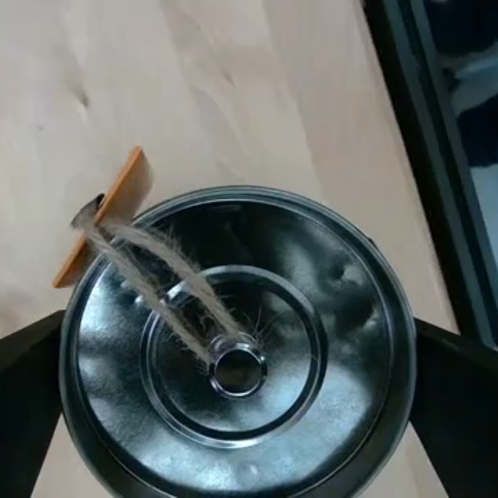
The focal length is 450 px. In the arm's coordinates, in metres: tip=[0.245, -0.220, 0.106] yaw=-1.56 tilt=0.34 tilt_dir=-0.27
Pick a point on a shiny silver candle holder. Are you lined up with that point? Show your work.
Shiny silver candle holder: pixel (241, 345)
Spot straight below the gripper: (229, 332)
Error right in the picture ≈ -0.002 m
Error up in the picture ≈ 0.002 m
Picture right, in the arm's axes = (cos(yaw), sin(yaw)) = (cos(-1.56), sin(-1.56)) = (0.011, -1.000)
Picture up, in the arm's axes = (-sin(yaw), cos(yaw)) = (1.000, 0.011)
Move = error right × picture right + error up × picture up = -0.002 × (0.011, -1.000) + 0.002 × (1.000, 0.011) = (0.002, 0.002) m
New position = tip + move = (0.245, -0.220) + (0.002, 0.002) = (0.247, -0.218) m
Distance to move = √(0.002² + 0.002²) = 0.003 m
Lined up (within 0.02 m)? 0.003 < 0.02, so yes
